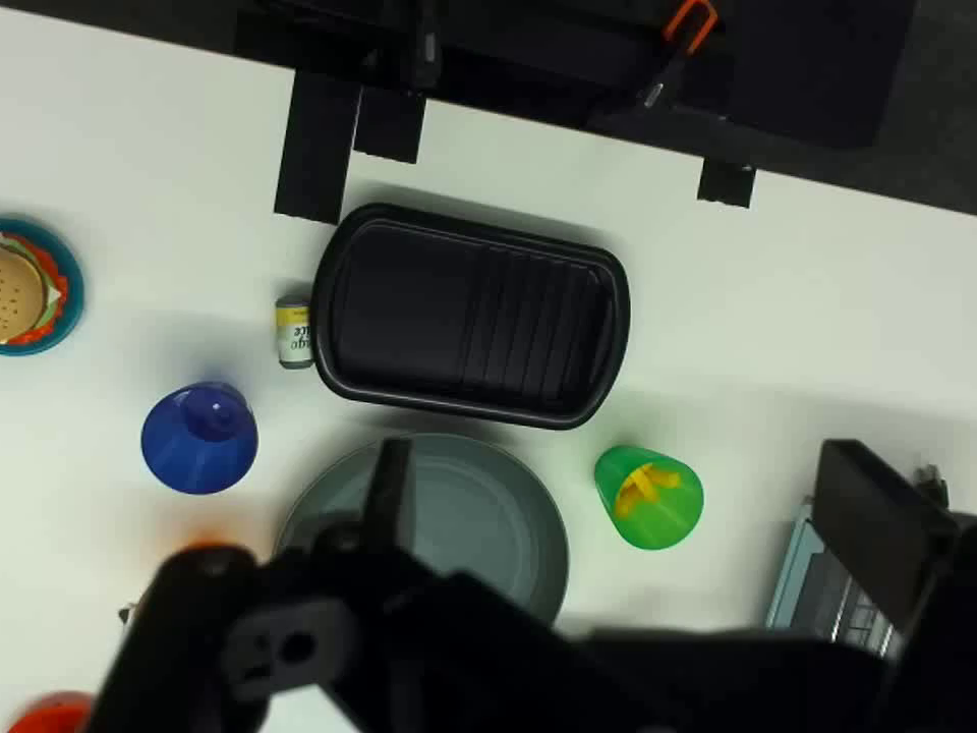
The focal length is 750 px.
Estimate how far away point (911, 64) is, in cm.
144.9
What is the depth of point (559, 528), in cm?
64.9
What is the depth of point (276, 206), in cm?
58.0
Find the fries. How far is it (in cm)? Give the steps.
Location: (645, 487)
Edges: (615, 501), (675, 471)
Span in the image = √((675 − 615)² + (501 − 471)²) = 67 px
Real span ≈ 5.5 cm
Depth = focal length × real span / span in the image = 750 × 5.5 / 67 = 61.6 cm
